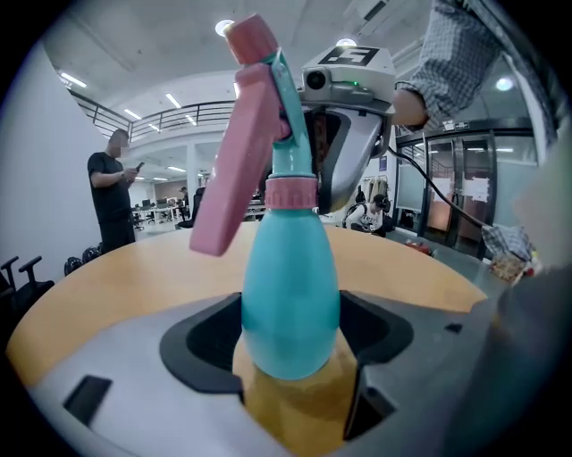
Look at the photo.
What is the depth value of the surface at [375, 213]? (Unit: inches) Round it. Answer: 62 in
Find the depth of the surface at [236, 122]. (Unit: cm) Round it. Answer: 4 cm
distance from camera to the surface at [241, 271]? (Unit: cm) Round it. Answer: 26 cm
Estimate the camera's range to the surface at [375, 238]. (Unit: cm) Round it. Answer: 46 cm
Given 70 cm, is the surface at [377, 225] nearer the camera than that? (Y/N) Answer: N
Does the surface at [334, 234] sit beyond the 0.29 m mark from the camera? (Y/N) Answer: Y
